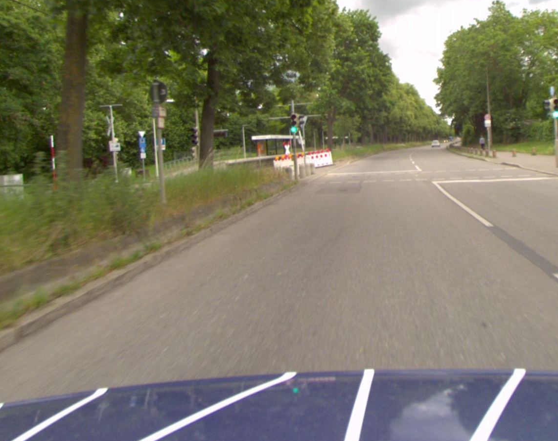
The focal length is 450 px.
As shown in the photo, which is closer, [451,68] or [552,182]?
[552,182]

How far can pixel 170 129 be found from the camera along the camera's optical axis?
1866 inches

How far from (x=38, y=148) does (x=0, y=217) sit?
53.0 meters

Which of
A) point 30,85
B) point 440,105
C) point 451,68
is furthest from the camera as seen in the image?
point 440,105

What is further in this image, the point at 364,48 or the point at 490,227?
the point at 364,48

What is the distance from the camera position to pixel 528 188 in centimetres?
1391

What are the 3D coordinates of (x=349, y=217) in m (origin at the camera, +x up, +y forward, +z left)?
(0.07, 10.30, -1.71)

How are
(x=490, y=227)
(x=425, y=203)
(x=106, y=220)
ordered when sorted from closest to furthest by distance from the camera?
1. (x=106, y=220)
2. (x=490, y=227)
3. (x=425, y=203)

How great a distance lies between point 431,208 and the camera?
442 inches

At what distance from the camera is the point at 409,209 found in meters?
11.2

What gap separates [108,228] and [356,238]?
3.84 metres

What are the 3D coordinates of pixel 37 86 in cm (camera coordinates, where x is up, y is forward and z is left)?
(853, 3035, 1443)

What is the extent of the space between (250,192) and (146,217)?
214 inches

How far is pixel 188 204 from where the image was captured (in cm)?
932

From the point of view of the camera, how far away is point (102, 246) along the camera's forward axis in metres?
6.45

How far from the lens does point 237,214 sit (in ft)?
34.7

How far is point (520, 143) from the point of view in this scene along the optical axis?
45324mm

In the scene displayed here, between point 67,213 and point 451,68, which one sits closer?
point 67,213

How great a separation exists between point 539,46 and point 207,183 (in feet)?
134

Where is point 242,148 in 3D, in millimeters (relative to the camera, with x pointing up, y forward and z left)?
(10516, 65617, 4639)

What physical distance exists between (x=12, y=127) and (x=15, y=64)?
405 cm

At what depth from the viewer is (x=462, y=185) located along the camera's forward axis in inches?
624

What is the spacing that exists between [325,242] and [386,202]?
578cm
